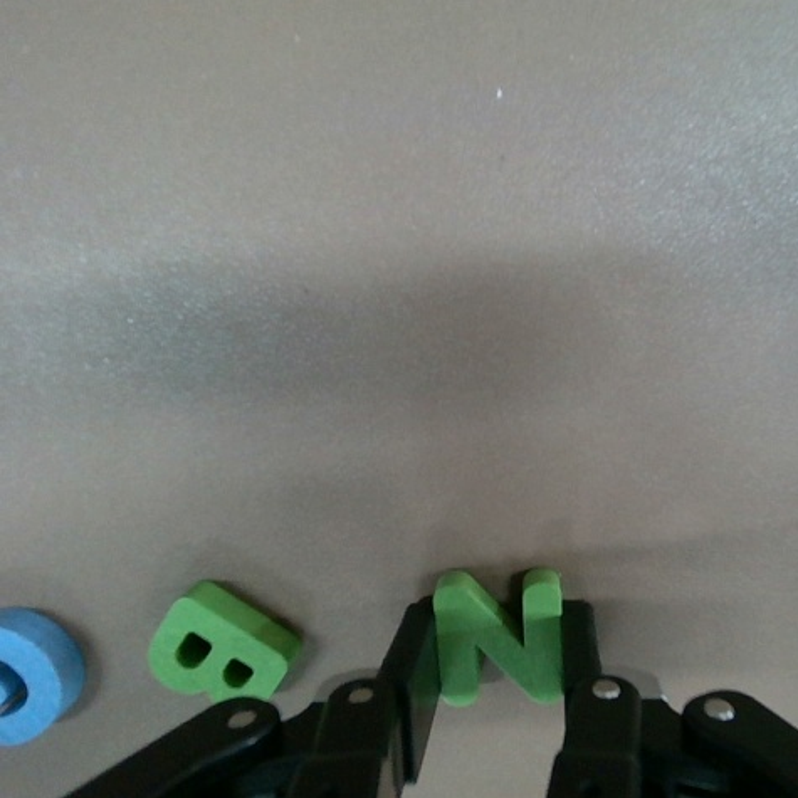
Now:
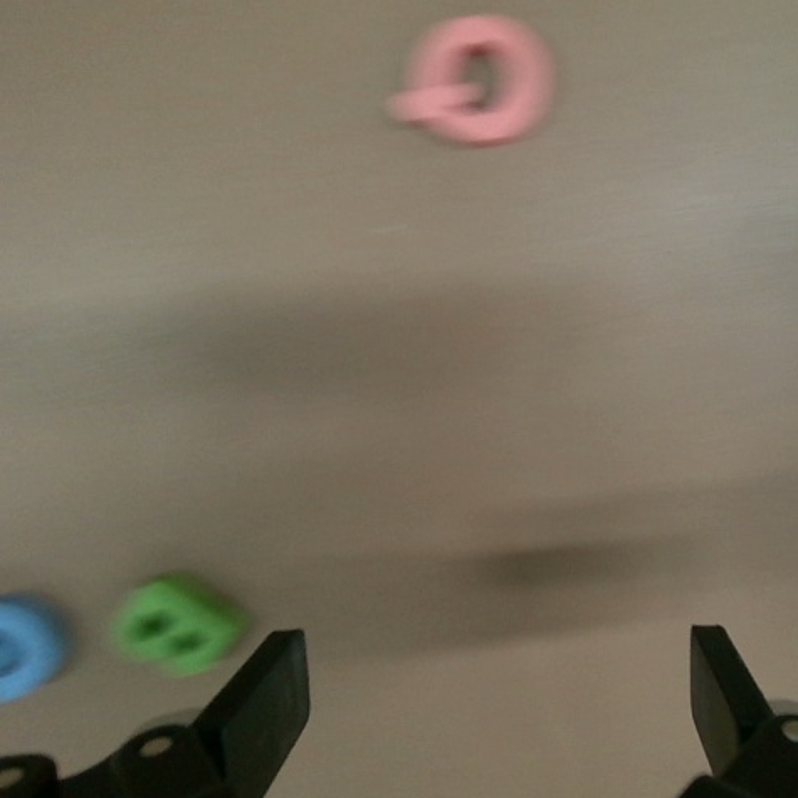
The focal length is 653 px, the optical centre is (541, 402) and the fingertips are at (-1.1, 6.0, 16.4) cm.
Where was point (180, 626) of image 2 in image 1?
[229, 650]
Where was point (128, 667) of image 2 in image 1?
[170, 699]
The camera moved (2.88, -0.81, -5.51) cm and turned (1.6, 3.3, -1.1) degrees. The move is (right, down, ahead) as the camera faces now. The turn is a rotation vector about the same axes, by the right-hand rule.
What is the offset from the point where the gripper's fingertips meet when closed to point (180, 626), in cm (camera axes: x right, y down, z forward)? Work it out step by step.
Same point in image 1: (229, 650)
Lens distortion: small
Corrected for the turn = (229, 650) rotated by (-1.6, -3.3, 1.1) degrees = (172, 672)
Disparity in y = 672 - 626 = 46 px
Pixels from centre = 672 - 402 = 270 px
Depth = (focal length * move down - pixels from centre * move ahead) / disparity = (653 * (-0.81) - 270 * (-5.51)) / 46 = (-528.93 - (-1487.7)) / 46 = 958.77 / 46 = 20.8 cm
Right of the camera: about -11.6 cm
Down from the camera: about 7.3 cm
From the fingertips = (right, down, depth) - fingertips = (-11.6, 7.3, 20.8) - (-1.1, 6.0, 16.4) = (-10.5, 1.3, 4.4) cm
Is that point where the fingertips would close? no
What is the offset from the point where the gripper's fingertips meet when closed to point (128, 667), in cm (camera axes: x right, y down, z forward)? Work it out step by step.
Same point in image 1: (170, 699)
Lens distortion: small
Corrected for the turn = (170, 699) rotated by (-1.6, -3.3, 1.1) degrees = (107, 725)
Disparity in y = 725 - 667 = 58 px
Pixels from centre = 725 - 402 = 323 px
Depth = (focal length * move down - pixels from centre * move ahead) / disparity = (653 * (-0.81) - 323 * (-5.51)) / 58 = (-528.93 - (-1779.73)) / 58 = 1250.8 / 58 = 21.6 cm
Right of the camera: about -13.9 cm
Down from the camera: about 8.9 cm
From the fingertips = (right, down, depth) - fingertips = (-13.9, 8.9, 21.6) - (-1.1, 6.0, 16.4) = (-12.8, 2.9, 5.2) cm
Is that point where the fingertips would close? no
